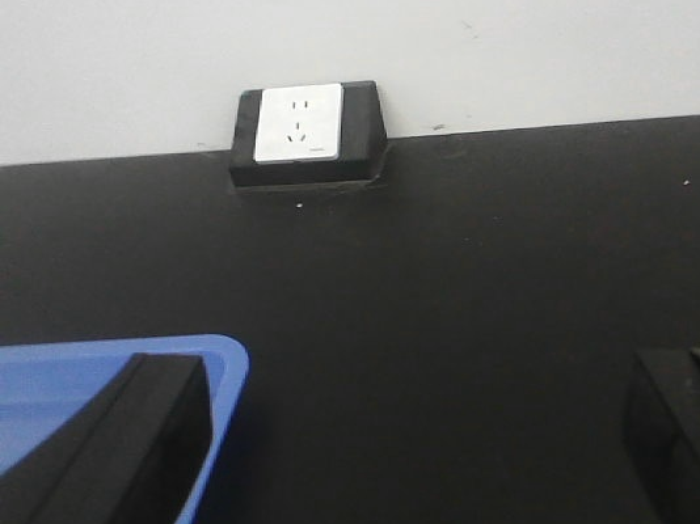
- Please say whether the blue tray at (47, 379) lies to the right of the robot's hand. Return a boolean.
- False
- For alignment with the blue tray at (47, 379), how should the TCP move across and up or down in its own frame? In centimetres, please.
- Left by 24.1 centimetres / down by 17.8 centimetres.
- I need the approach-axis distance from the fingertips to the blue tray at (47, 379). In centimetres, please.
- 26.5 centimetres.
